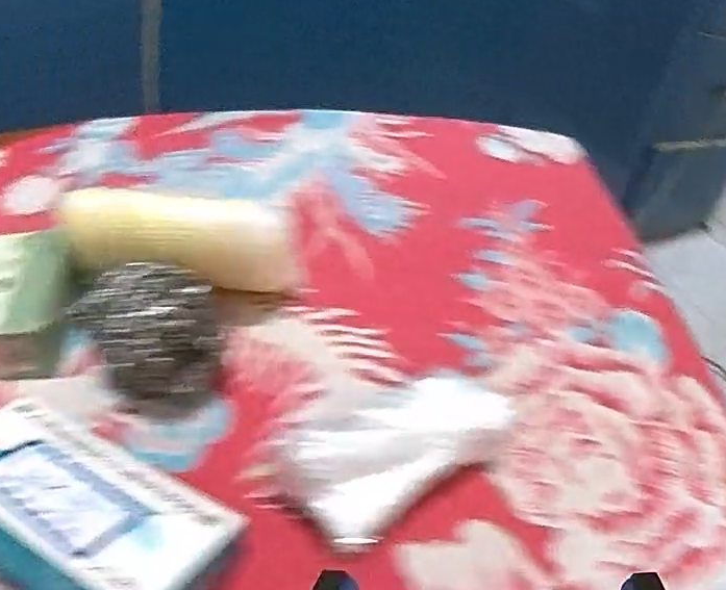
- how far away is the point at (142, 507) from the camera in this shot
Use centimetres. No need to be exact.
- It's roughly 16 cm from the lens.
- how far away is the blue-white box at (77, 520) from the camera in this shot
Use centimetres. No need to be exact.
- It's roughly 15 cm from the lens.
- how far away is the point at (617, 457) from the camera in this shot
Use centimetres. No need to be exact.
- It's roughly 21 cm from the lens.
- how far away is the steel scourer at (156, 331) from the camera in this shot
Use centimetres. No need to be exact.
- It's roughly 20 cm from the lens.
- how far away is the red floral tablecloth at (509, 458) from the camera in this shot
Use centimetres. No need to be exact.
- It's roughly 21 cm from the lens.
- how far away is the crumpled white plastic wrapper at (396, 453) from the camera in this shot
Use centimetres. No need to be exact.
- It's roughly 18 cm from the lens.
